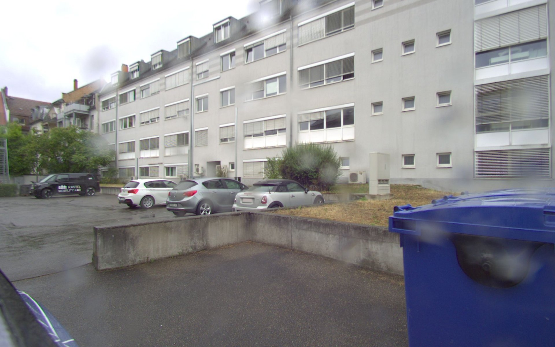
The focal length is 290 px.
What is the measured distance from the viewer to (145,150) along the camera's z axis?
33.1 meters

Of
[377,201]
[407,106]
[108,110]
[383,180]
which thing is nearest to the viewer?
[377,201]

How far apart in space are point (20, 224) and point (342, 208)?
1038 cm

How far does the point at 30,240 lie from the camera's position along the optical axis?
22.6 ft

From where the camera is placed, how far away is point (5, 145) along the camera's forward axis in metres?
31.1

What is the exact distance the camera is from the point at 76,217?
11286 millimetres

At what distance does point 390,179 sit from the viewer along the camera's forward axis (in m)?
11.1

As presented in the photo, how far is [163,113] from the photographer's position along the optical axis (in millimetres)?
30656

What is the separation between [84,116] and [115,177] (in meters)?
13.2

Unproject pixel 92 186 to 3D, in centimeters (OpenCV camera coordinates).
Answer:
(-1543, 117, 2456)

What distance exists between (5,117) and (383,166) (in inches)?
2943

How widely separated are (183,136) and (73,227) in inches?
802

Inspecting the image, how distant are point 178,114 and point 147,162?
7.17 metres

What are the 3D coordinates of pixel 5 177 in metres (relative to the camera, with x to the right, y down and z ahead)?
(-30.84, 0.55, 33.24)

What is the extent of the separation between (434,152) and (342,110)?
19.3ft

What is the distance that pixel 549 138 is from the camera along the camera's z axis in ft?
40.5

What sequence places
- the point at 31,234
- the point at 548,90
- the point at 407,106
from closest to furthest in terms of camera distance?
1. the point at 31,234
2. the point at 548,90
3. the point at 407,106

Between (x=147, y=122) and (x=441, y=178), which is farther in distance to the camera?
(x=147, y=122)

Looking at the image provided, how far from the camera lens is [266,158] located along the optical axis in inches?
748

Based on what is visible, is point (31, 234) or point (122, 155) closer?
point (31, 234)

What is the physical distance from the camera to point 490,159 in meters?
13.5

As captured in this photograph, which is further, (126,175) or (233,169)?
(126,175)

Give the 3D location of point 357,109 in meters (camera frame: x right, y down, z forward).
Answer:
(5.09, -3.71, 17.47)
